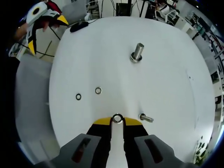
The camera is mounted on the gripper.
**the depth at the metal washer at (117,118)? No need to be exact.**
approx. 12 centimeters

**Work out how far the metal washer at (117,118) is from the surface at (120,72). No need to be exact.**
approx. 13 centimeters

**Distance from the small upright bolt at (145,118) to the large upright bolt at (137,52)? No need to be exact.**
approx. 17 centimeters

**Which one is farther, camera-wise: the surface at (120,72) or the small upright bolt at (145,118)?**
the surface at (120,72)

